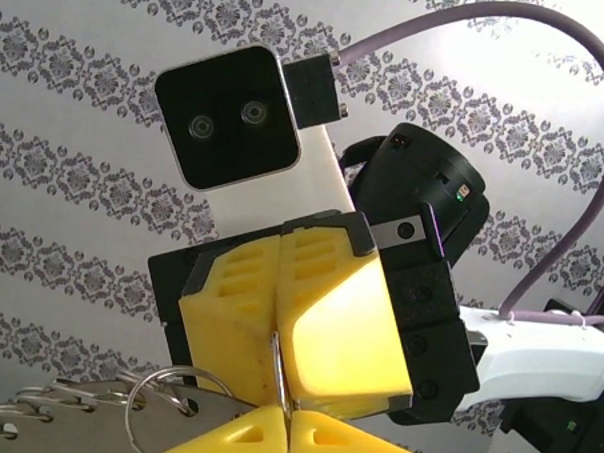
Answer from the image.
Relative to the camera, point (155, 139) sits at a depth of 695 millimetres.
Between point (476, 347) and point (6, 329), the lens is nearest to point (476, 347).
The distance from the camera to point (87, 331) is 756 millimetres.
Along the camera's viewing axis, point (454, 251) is 283 millimetres out.
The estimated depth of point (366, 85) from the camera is 693 millimetres.
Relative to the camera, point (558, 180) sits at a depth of 740 millimetres.
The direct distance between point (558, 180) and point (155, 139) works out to 555 millimetres.
